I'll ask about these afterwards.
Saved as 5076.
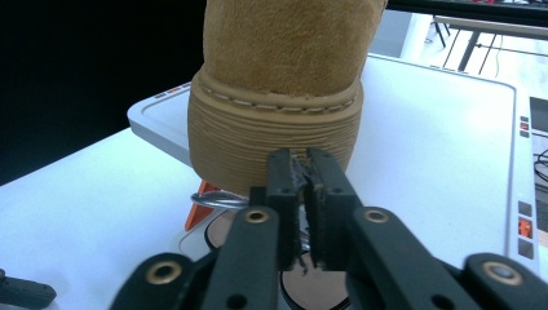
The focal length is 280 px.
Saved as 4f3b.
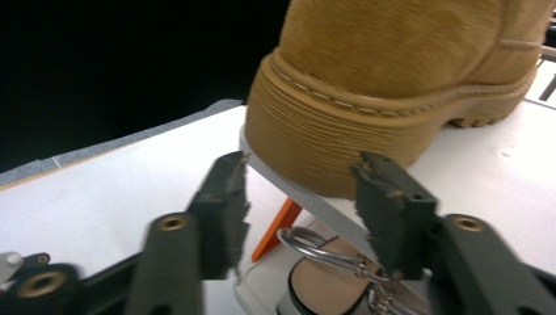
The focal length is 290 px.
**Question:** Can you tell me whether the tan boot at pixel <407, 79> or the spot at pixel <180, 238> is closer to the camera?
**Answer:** the spot at pixel <180, 238>

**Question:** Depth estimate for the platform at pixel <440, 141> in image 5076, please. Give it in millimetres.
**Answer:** 173 millimeters

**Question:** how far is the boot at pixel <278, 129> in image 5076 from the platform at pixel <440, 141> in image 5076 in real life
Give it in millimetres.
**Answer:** 126 millimeters

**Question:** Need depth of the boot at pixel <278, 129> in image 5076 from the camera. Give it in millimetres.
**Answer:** 99 millimeters

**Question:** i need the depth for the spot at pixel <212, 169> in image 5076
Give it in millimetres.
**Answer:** 121 millimeters

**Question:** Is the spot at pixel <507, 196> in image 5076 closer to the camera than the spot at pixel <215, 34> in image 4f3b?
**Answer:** yes

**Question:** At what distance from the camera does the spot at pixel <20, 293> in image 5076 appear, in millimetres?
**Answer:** 235 millimeters

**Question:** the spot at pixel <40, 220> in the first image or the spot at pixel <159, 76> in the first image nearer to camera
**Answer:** the spot at pixel <40, 220> in the first image

